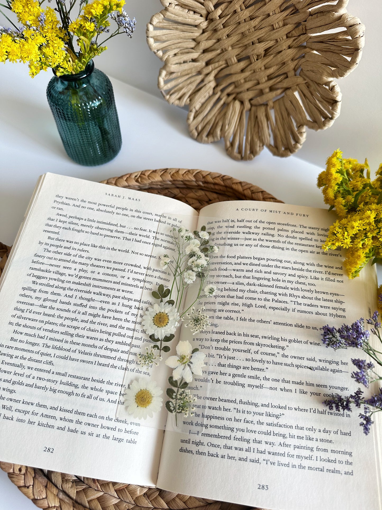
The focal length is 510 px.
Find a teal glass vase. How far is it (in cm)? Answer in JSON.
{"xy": [86, 115], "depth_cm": 41.6}
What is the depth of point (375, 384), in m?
0.349
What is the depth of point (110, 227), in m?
0.397
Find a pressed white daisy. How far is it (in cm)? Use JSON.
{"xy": [186, 362], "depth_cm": 35.9}
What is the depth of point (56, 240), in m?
0.390
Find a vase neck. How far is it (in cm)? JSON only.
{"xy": [78, 77], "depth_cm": 38.5}
